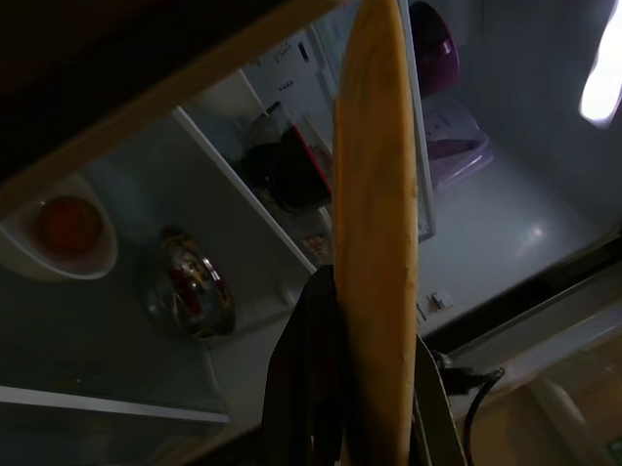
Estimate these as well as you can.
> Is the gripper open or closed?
The gripper appears to be closed, or nearly so, around a long orange-yellow object.
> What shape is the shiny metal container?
Round, like a bowl
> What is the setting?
It looks like the inside of an open refrigerator with shelves and door bins.
> depth from camera for the spot at pixel (305, 325)
Approximately 77 mm
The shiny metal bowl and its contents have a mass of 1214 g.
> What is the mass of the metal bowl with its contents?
1214 g
